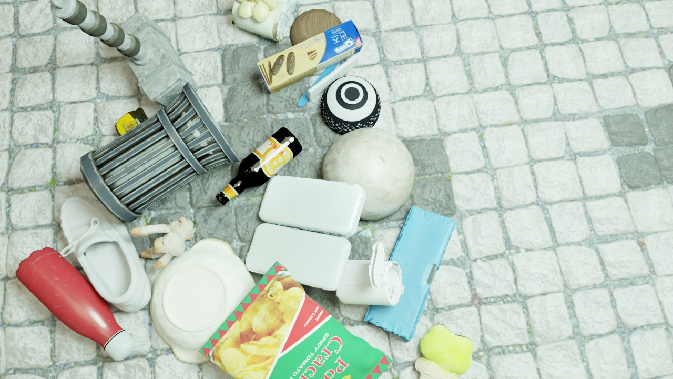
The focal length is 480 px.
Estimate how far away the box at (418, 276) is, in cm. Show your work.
Edges: (436, 213), (386, 331)
True size across the view ≈ 22.7 cm
Apparent size = √((436 − 386)² + (331 − 213)²) = 128 px
Depth = focal length × true size / apparent size = 480 × 22.7 / 128 = 85.1 cm
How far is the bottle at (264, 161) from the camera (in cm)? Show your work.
Edges: (218, 201), (295, 136)
True size across the view ≈ 18.7 cm
Apparent size = √((295 − 218)² + (201 − 136)²) = 101 px
Depth = focal length × true size / apparent size = 480 × 18.7 / 101 = 88.9 cm
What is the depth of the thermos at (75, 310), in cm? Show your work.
Edges: (28, 256), (130, 354)
True size across the view ≈ 24.0 cm
Apparent size = √((130 − 28)² + (354 − 256)²) = 141 px
Depth = focal length × true size / apparent size = 480 × 24.0 / 141 = 81.7 cm
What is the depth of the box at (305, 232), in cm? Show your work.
Edges: (327, 180), (299, 282)
True size across the view ≈ 18.5 cm
Apparent size = √((327 − 299)² + (282 − 180)²) = 106 px
Depth = focal length × true size / apparent size = 480 × 18.5 / 106 = 83.8 cm
